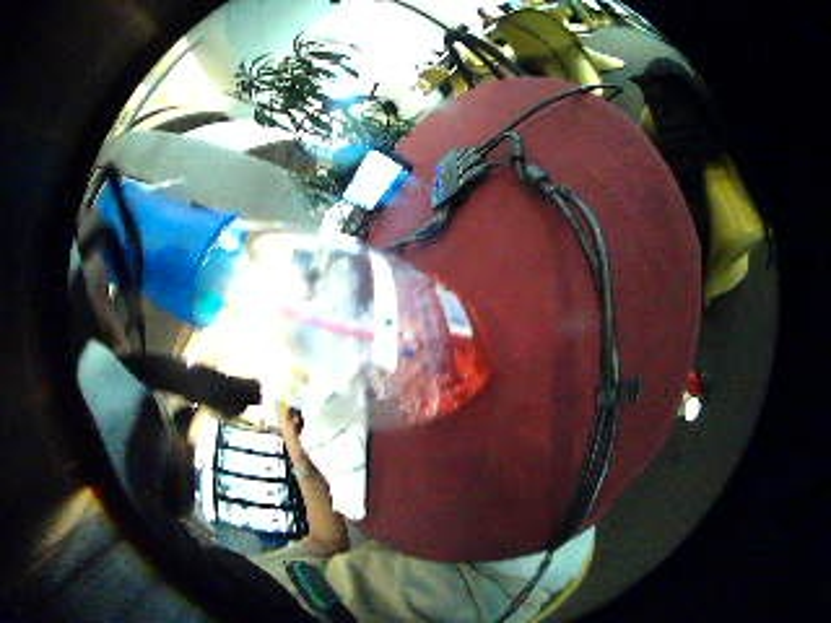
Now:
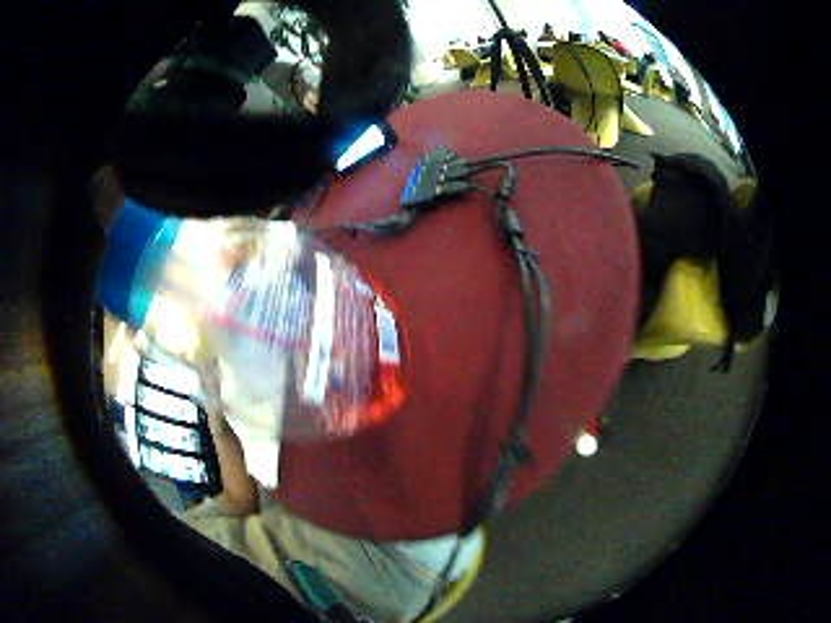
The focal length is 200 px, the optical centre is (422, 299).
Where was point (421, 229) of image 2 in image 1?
[459, 221]
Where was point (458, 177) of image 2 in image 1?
[474, 164]
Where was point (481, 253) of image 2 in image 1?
[519, 214]
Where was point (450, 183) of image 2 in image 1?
[469, 170]
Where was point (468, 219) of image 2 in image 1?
[497, 194]
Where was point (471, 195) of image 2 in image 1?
[491, 173]
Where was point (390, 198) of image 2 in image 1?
[423, 209]
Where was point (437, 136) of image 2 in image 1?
[443, 145]
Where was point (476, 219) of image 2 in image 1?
[503, 190]
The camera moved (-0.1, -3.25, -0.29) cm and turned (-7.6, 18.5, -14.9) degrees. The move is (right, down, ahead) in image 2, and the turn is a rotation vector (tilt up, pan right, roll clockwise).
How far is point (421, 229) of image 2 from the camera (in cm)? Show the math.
Same point in image 1: (459, 221)
Lens distortion: small
Without the rotation = (459, 221) rotated by (7.6, -18.5, 14.9) degrees = (418, 195)
Parallax in y = 195 - 229 = -34 px
Pixels from centre = 195 - 299 = -104 px
Depth = (focal length × move down - pixels from centre × move ahead) / parallax = (200 × (-3.25) - (-104) × (-0.29)) / (-34) = (-650 - 30.16) / (-34) = -680.16 / (-34) = 20.0 cm
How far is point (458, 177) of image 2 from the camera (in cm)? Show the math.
Same point in image 1: (474, 164)
Lens distortion: too large to triangulate
Depth ≈ 17.6 cm
